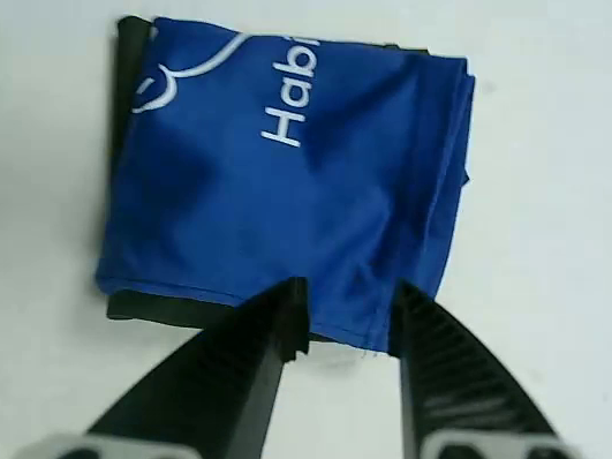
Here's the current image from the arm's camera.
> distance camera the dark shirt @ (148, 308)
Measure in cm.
~24.2 centimeters.
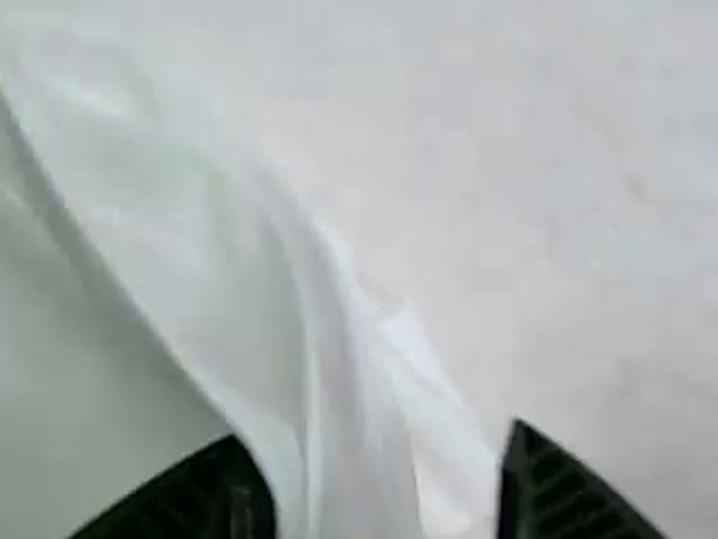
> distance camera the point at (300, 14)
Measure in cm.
~18.1 centimeters.
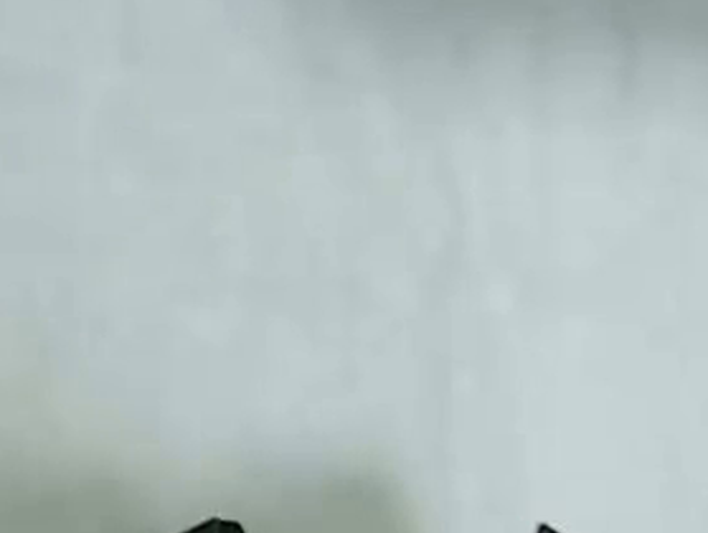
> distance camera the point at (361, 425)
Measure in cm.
~14.3 centimeters.
